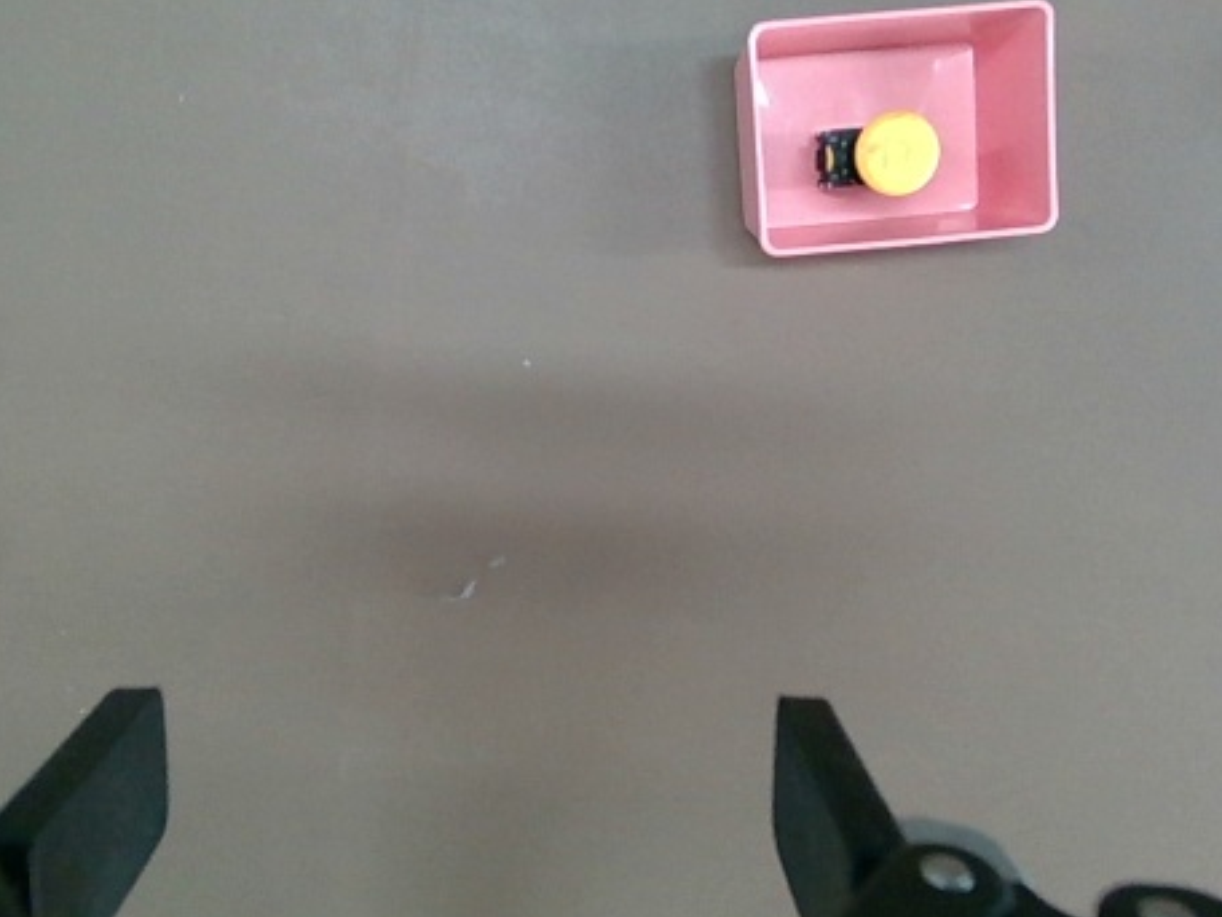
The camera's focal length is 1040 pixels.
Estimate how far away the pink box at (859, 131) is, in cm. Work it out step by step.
True span ~ 15.1 cm
Edges: (740, 141), (1053, 116)
Span in pixels = sqrt((1053 - 740)**2 + (141 - 116)**2) = 314 px
Distance from the camera = focal length * true span / span in pixels = 1040 * 15.1 / 314 = 50.0 cm
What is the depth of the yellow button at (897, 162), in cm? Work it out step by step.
True span ~ 3.8 cm
Edges: (897, 111), (897, 194)
Span in pixels = 194 - 111 = 83 px
Distance from the camera = focal length * true span / span in pixels = 1040 * 3.8 / 83 = 47.6 cm
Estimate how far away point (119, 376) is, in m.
0.563
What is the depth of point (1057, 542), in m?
0.590
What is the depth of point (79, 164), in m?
0.546
